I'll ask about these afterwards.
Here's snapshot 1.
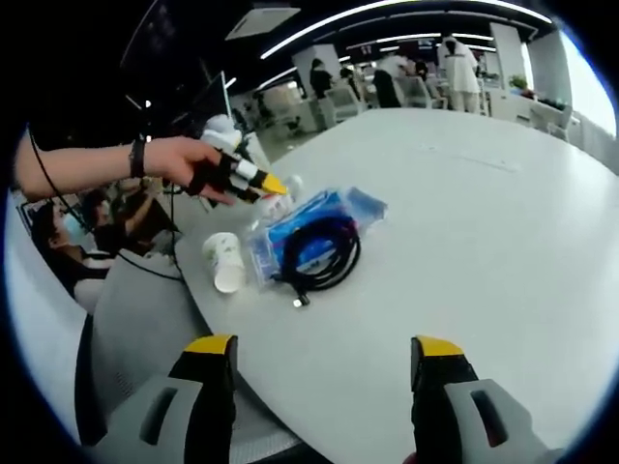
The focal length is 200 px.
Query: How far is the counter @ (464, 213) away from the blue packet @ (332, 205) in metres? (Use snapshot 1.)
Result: 0.211 m.
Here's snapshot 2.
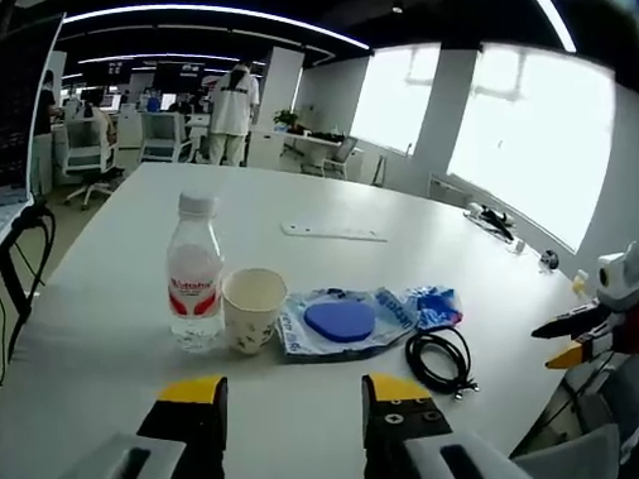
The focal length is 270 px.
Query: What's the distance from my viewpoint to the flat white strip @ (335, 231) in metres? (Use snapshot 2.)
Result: 0.663 m.
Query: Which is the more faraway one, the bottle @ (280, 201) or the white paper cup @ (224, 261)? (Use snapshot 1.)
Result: The bottle.
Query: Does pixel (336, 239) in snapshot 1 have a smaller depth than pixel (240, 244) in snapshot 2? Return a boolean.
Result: True
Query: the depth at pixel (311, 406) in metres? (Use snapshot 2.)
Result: 0.238 m.
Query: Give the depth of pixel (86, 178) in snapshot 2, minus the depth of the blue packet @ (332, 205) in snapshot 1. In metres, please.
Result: 1.654 m.
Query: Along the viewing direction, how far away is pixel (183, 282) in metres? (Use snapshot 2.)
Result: 0.205 m.
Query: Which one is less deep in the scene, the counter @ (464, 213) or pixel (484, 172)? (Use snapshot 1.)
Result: The counter @ (464, 213).
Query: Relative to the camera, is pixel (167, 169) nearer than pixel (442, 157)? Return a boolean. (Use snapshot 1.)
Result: True
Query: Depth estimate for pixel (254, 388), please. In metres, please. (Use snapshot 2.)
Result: 0.239 m.
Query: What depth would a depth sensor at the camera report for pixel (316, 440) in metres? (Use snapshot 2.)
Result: 0.203 m.
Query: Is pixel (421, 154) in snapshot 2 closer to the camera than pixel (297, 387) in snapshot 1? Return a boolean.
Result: False
